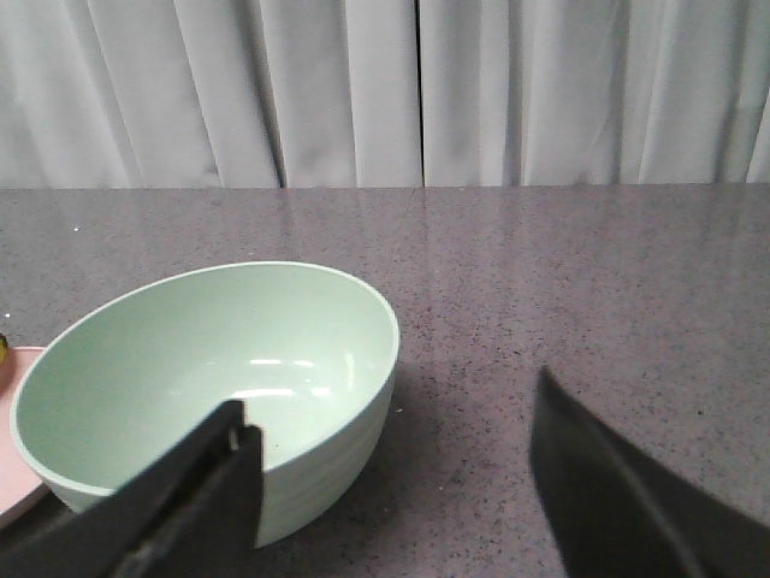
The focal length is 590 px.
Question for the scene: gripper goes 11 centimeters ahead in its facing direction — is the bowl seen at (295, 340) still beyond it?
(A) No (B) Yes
B

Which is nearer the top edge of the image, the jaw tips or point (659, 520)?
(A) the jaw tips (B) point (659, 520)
A

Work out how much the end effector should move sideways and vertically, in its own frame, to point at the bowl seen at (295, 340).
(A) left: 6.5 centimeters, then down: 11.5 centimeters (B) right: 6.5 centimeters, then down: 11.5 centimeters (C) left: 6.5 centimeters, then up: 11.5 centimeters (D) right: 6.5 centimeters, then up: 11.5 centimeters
A

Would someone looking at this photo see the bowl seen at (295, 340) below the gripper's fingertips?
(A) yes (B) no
B

